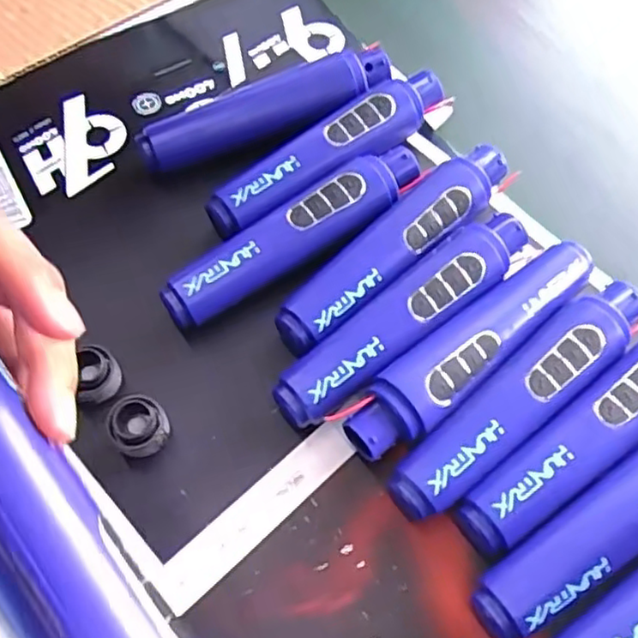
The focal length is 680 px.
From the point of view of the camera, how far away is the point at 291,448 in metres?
0.367

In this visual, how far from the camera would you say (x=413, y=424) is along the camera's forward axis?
0.348 m

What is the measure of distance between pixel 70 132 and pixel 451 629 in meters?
0.393

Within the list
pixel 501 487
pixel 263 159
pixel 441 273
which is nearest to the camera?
pixel 501 487

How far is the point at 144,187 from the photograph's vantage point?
0.453 metres

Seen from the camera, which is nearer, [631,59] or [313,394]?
[313,394]

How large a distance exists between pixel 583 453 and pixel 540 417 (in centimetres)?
2.6

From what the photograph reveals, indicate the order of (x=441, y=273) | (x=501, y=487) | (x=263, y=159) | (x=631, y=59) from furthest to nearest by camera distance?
1. (x=631, y=59)
2. (x=263, y=159)
3. (x=441, y=273)
4. (x=501, y=487)

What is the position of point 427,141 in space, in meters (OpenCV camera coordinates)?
(0.076, -0.125, 0.473)

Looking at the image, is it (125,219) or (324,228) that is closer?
(324,228)

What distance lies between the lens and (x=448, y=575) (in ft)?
1.111

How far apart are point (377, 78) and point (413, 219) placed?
0.117 m

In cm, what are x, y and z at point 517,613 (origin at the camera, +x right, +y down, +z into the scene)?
(9.0, 13.3, 30.5)

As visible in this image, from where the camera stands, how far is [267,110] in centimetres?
44.0

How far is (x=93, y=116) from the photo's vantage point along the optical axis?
0.471 m

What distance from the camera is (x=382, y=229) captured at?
0.396m

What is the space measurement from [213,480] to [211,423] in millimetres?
33

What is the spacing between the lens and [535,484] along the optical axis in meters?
0.326

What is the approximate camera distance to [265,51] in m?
0.503

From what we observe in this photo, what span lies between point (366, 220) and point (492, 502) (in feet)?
0.576

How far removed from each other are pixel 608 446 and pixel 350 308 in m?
0.150

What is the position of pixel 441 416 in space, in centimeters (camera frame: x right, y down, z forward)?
(6.3, 5.0, 34.8)

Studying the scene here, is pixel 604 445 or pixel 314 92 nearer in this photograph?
pixel 604 445
